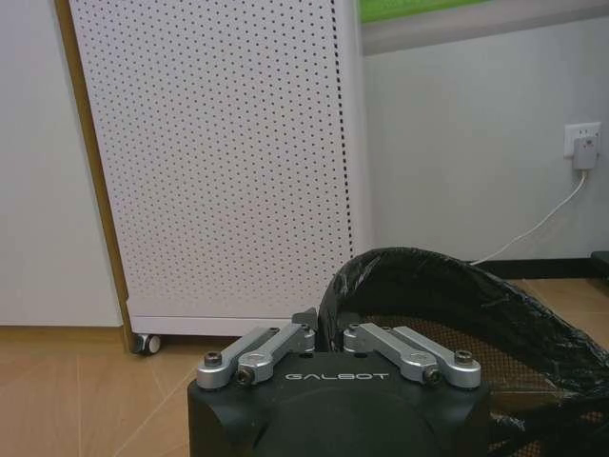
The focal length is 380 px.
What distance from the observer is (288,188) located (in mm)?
694

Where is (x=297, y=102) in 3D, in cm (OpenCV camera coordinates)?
(-1.5, -22.8, 65.5)

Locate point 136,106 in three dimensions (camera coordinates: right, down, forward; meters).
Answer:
(-0.332, -0.247, 0.729)

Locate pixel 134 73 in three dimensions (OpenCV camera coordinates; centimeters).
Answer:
(-33.0, -30.5, 71.5)

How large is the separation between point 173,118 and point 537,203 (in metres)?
0.969

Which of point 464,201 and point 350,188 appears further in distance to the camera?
point 464,201

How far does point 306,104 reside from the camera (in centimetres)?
65.2

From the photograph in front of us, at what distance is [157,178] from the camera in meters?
0.754

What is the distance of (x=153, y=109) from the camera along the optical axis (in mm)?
722

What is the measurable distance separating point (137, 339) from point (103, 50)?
0.612 meters

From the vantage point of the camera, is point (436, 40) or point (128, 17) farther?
point (436, 40)

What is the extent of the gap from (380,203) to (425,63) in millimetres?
408

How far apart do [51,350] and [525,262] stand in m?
1.303

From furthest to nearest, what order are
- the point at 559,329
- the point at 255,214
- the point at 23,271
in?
the point at 23,271
the point at 255,214
the point at 559,329

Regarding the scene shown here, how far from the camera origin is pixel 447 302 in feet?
0.899

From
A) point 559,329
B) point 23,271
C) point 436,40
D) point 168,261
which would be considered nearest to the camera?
point 559,329

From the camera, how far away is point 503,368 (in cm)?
27.1

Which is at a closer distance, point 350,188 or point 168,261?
point 350,188

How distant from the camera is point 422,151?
1083 mm

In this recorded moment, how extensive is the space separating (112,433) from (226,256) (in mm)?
357

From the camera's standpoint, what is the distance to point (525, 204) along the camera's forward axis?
1.050 meters

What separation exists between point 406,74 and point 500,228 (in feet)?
1.697

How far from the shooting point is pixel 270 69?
65.2 centimetres
